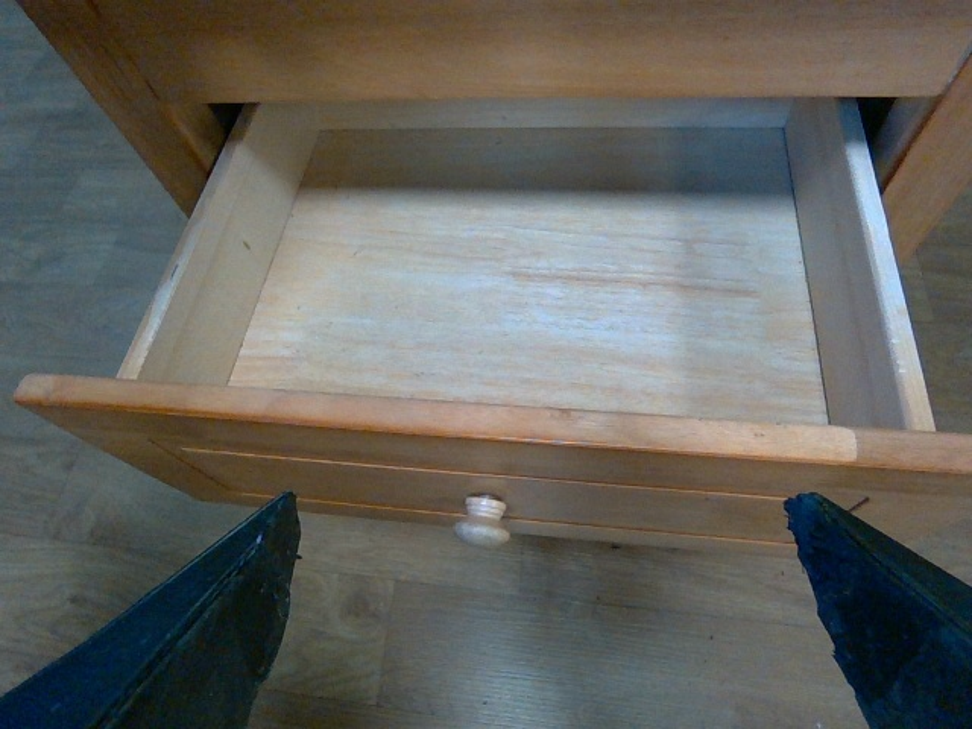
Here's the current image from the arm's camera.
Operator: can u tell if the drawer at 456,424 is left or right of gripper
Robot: left
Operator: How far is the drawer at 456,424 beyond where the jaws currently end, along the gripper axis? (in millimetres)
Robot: 97
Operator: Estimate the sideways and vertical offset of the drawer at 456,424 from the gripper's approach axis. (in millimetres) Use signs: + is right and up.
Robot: [-19, -52]
